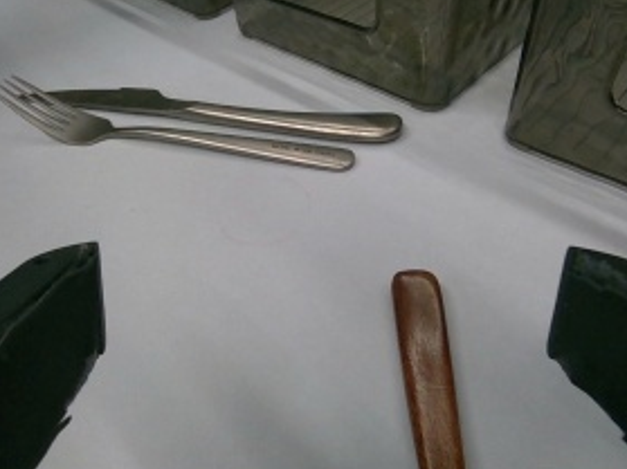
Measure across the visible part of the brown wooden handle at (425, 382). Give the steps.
True size ~ 1.3 cm
Edge pixels: (405, 386), (451, 379)
Size in the image = sqrt((451 - 405)**2 + (386 - 379)**2) = 47 px
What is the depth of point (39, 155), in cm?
25.6
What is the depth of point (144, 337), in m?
0.172
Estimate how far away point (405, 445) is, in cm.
13.5
